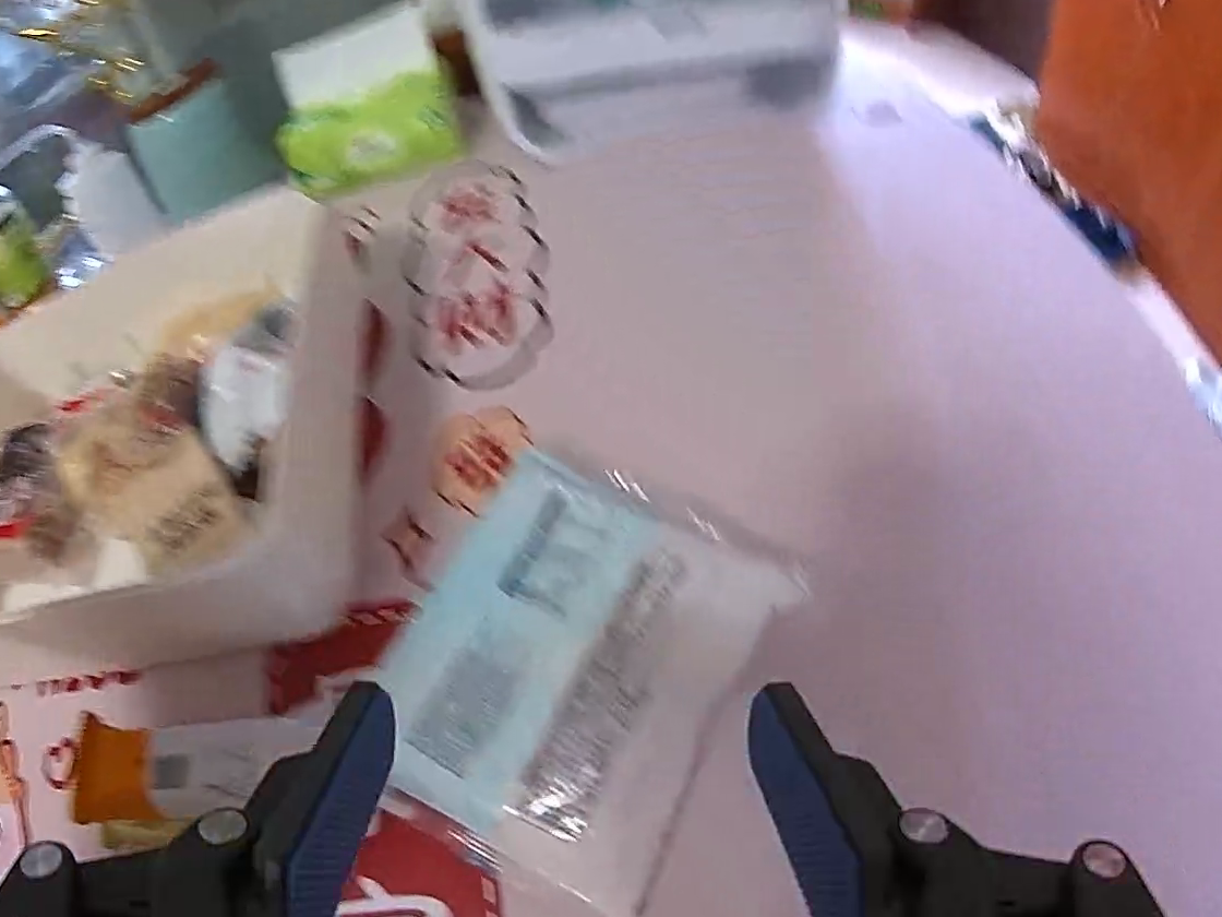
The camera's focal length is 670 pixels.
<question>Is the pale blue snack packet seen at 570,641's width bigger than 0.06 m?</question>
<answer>Yep.</answer>
